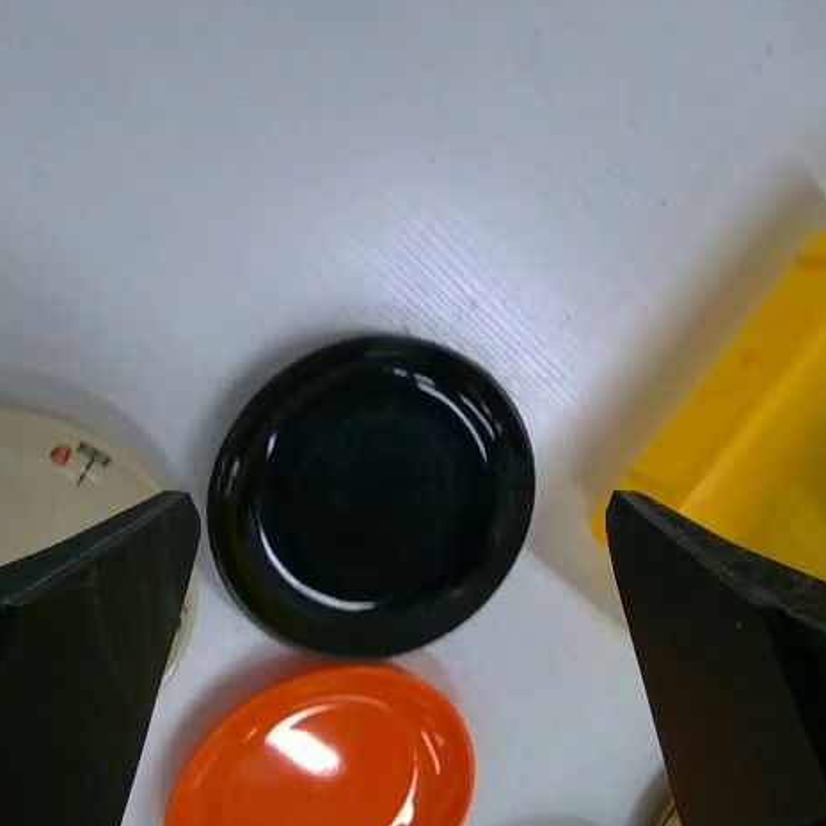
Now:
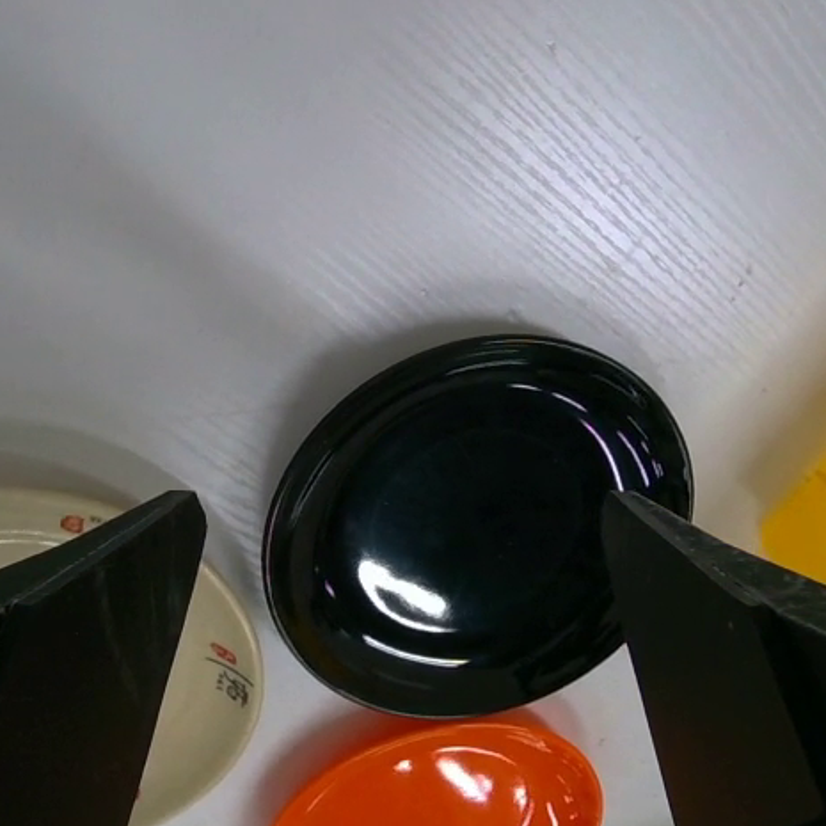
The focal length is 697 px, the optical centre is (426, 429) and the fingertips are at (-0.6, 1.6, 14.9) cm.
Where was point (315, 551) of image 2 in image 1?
[249, 502]
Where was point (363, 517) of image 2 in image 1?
[287, 477]
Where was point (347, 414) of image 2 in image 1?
[276, 389]
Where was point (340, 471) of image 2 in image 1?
[269, 435]
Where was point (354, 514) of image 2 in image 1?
[280, 473]
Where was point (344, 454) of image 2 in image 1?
[273, 421]
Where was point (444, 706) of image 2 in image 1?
[344, 643]
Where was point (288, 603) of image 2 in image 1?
[226, 543]
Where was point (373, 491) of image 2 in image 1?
[295, 455]
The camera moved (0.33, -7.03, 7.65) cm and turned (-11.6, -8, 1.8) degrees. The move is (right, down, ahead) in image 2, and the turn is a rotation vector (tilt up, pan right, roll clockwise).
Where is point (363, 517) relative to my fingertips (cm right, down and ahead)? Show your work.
Same point in image 1: (287, 477)
Lens distortion: small
With the camera's turn undone = (287, 477) rotated by (11.6, 8, -1.8) degrees = (385, 338)
Parallax in y = 338 - 517 = -179 px
Pixels from centre = 338 - 429 = -91 px
Depth = (focal length × move down - pixels from centre × move ahead) / parallax = (697 × (-7.03) - (-91) × 7.65) / (-179) = (-4899.91 - (-696.15)) / (-179) = -4203.76 / (-179) = 23.5 cm
Right of the camera = (x - centre x) × depth / focal length = (363 - 426) × 23.5 / 697 = -2.1 cm
Down from the camera = (y - centre y) × depth / focal length = (517 - 429) × 23.5 / 697 = 3.0 cm
Offset = (right, down, depth) - fingertips = (-2.1, 3.0, 23.5) - (-0.6, 1.6, 14.9) = (-1.5, 1.4, 8.6) cm
Would closing now pinch that exact spot? no
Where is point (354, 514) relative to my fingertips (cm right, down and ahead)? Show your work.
Same point in image 1: (280, 473)
Lens distortion: small
With the camera's turn undone = (280, 473) rotated by (11.6, 8, -1.8) degrees = (378, 335)
Parallax in y = 335 - 514 = -179 px
Pixels from centre = 335 - 429 = -94 px
Depth = (focal length × move down - pixels from centre × move ahead) / parallax = (697 × (-7.03) - (-94) × 7.65) / (-179) = (-4899.91 - (-719.1)) / (-179) = -4180.81 / (-179) = 23.4 cm
Right of the camera = (x - centre x) × depth / focal length = (354 - 426) × 23.4 / 697 = -2.4 cm
Down from the camera = (y - centre y) × depth / focal length = (514 - 429) × 23.4 / 697 = 2.9 cm
Offset = (right, down, depth) - fingertips = (-2.4, 2.9, 23.4) - (-0.6, 1.6, 14.9) = (-1.8, 1.3, 8.5) cm
Would closing now pinch that exact spot? no
